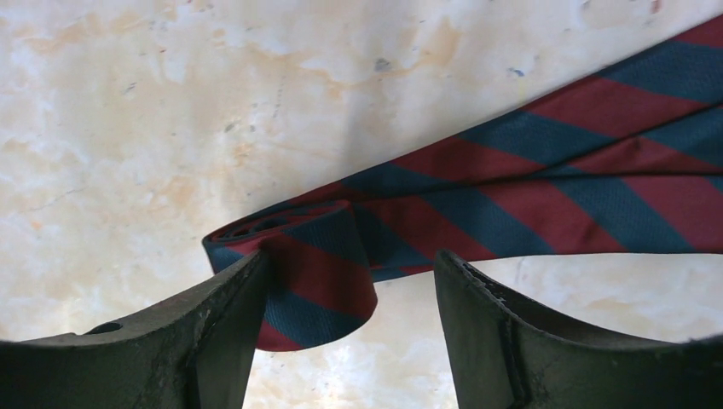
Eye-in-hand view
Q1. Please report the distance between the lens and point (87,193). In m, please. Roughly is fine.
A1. 0.23 m

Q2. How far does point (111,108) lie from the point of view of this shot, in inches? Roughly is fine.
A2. 8 in

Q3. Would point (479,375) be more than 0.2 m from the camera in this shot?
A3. no

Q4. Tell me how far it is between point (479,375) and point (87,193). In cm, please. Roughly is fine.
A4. 24 cm

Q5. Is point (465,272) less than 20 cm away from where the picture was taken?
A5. yes

